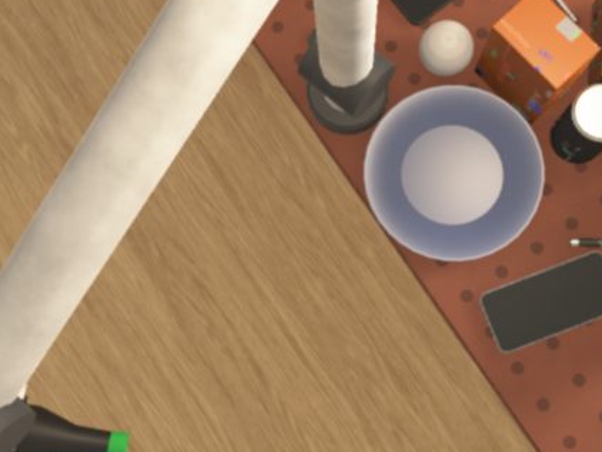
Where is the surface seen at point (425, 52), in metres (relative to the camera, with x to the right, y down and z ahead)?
(0.151, -0.210, 1.057)

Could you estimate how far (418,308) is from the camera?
1950 millimetres

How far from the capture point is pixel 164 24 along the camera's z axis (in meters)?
0.56

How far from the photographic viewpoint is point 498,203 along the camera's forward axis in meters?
1.07

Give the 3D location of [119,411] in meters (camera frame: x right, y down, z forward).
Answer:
(-0.405, 0.414, 1.961)

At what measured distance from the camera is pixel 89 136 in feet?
1.93

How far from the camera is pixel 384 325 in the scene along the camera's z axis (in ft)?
6.40

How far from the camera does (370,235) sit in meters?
1.98

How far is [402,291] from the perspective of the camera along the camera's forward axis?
1.96 m

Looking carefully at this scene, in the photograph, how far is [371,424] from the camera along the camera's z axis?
1.92 meters

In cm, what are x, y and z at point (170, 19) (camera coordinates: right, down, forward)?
(-8.3, -13.1, 55.7)

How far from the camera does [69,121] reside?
6.783ft
